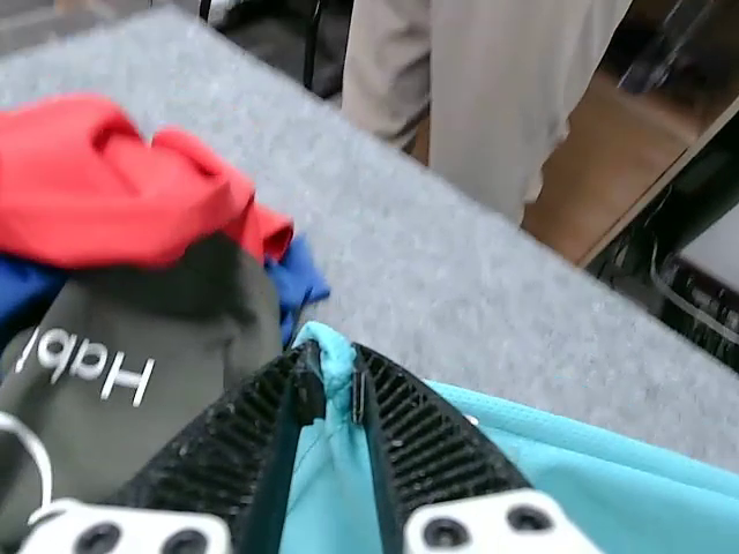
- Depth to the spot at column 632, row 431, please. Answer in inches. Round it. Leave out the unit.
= 13
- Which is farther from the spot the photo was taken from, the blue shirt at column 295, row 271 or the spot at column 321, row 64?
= spot at column 321, row 64
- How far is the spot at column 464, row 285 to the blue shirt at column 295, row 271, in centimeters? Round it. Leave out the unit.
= 12
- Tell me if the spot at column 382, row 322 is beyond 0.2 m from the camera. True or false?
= true
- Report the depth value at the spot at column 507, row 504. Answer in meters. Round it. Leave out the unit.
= 0.08
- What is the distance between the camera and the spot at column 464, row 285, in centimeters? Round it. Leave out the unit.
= 37
